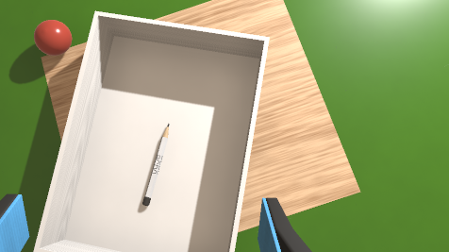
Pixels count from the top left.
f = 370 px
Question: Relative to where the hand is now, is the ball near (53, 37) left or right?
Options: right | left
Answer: left

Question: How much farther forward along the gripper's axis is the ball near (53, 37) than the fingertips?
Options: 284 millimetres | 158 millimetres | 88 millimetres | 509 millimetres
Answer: 284 millimetres

